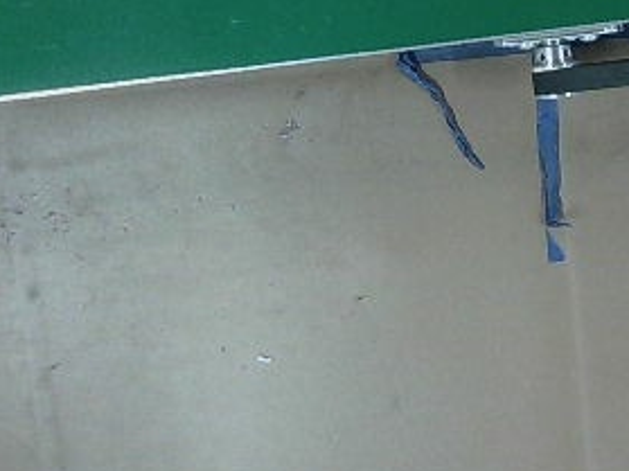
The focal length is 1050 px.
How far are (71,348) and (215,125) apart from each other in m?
0.126

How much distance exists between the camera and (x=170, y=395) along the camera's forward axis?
512 mm

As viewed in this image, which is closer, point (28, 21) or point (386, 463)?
point (28, 21)

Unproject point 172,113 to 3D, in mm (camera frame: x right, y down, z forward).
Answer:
(-64, -56, 488)

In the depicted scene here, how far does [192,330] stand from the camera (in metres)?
0.505

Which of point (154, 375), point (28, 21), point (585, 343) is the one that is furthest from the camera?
point (154, 375)

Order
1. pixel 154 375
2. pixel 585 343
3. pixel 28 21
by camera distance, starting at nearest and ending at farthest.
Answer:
1. pixel 28 21
2. pixel 585 343
3. pixel 154 375

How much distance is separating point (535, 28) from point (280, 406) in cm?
22.1

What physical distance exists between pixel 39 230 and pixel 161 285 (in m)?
0.061

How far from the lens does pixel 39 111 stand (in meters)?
0.497

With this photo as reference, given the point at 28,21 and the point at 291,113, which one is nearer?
the point at 28,21

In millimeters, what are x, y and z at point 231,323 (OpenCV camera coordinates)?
(-38, 40, 502)

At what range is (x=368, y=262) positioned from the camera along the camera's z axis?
0.487 metres

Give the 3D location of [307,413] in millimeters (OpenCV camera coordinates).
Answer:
(-2, 83, 504)

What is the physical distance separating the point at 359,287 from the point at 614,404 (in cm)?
13.0

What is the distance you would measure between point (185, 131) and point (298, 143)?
2.04 inches

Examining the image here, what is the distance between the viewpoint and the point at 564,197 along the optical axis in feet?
1.537

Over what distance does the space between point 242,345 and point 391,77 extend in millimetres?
143

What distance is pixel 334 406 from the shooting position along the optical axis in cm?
50.2

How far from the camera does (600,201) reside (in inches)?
18.36

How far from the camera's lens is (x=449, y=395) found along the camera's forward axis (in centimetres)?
49.3

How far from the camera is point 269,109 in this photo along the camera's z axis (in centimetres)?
48.1
